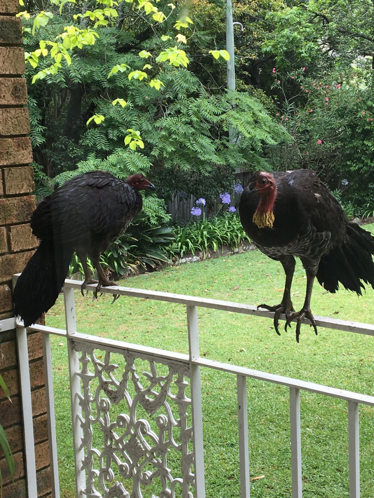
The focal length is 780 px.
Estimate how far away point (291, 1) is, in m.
2.50
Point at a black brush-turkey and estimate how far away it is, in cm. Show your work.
Pixel: (77, 233)
Opposite edges: (14, 314), (132, 175)
Span in the image = sqrt((132 - 14)**2 + (314 - 175)**2) = 182 px
Actual span ~ 51.0 cm
Depth = focal length * actual span / span in the image = 780 * 51.0 / 182 = 218.6 cm
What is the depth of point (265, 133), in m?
2.79
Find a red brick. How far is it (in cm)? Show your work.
Pixel: (37, 374)
Opposite edges: (36, 387), (38, 360)
Span in the image = sqrt((38 - 36)**2 + (387 - 360)**2) = 27 px
Actual span ~ 7.8 cm
Depth = focal length * actual span / span in the image = 780 * 7.8 / 27 = 225.3 cm
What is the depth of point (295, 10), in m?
2.45
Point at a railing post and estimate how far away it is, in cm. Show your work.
Pixel: (27, 410)
Opposite edges: (21, 322), (33, 495)
Span in the image = sqrt((33 - 21)**2 + (495 - 322)**2) = 173 px
Actual span ~ 48.5 cm
Depth = focal length * actual span / span in the image = 780 * 48.5 / 173 = 218.7 cm
